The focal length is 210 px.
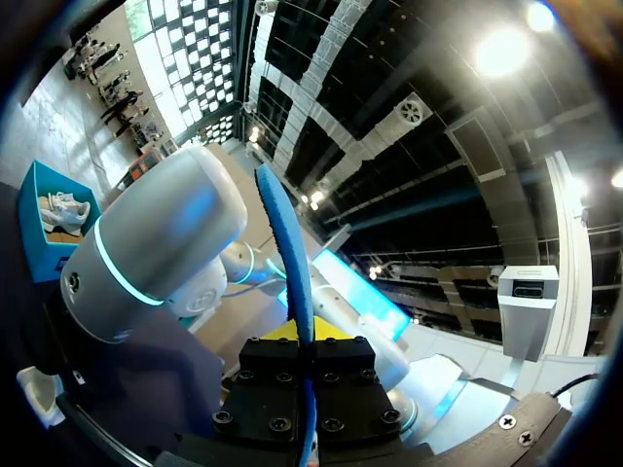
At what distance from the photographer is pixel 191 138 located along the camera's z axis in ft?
20.543

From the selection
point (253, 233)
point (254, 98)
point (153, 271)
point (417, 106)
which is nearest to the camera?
point (153, 271)

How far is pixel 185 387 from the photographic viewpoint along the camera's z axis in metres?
0.450

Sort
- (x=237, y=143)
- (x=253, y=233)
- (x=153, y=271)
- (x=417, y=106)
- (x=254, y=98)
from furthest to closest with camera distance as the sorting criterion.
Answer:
1. (x=237, y=143)
2. (x=254, y=98)
3. (x=417, y=106)
4. (x=253, y=233)
5. (x=153, y=271)

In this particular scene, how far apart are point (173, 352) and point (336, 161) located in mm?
6496

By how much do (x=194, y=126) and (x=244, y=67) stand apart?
2.921 meters

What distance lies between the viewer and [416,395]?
13.72 inches

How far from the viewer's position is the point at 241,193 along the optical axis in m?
2.188

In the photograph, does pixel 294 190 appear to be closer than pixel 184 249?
No

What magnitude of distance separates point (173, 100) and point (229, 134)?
3.698 meters

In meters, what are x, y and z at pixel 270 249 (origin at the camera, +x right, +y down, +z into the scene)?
(-0.405, 0.114, 2.077)

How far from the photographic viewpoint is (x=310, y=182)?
7892mm

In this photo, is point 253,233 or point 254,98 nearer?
point 253,233

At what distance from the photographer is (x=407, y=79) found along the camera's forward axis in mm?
2929

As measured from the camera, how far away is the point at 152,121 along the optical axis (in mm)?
4083

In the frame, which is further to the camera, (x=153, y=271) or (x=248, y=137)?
(x=248, y=137)

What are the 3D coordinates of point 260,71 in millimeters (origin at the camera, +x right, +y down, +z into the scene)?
(-1599, -5404, 4903)

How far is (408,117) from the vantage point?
11.664 feet

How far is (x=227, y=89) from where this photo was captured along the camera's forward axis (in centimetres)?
594.9

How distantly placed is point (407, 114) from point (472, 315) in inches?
258.16

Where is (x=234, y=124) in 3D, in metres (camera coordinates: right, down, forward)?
(-3.373, -5.099, 7.727)

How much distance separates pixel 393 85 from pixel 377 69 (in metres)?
0.508

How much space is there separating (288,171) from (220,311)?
7.234 meters
